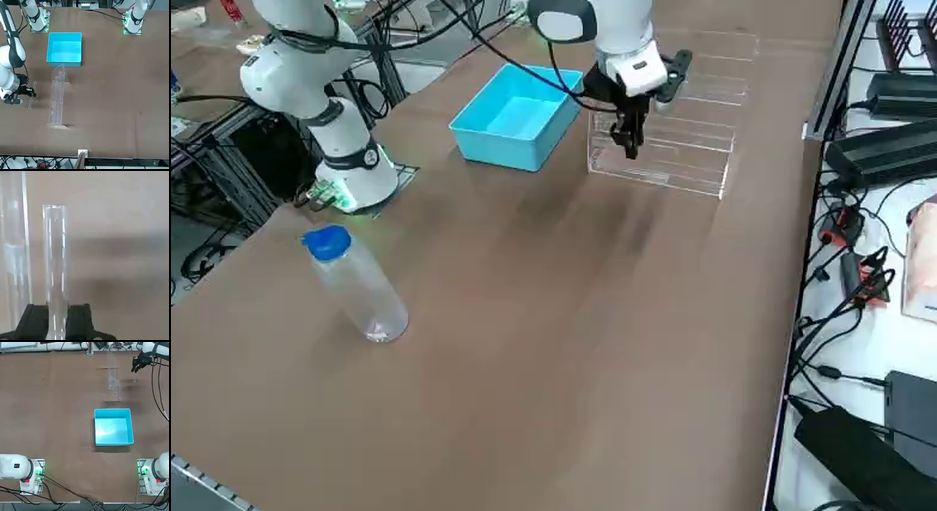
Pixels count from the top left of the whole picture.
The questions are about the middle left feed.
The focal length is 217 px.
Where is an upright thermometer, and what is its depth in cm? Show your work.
Location: (56, 278)
Edges: (46, 292), (67, 291)
Apparent span = sqrt((67 - 46)^2 + (292 - 291)^2) = 21 px
Actual span ≈ 3.2 cm
Depth = focal length * actual span / apparent span = 217 * 3.2 / 21 = 33.1 cm
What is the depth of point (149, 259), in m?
0.306
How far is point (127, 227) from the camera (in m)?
0.307
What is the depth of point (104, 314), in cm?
32.7
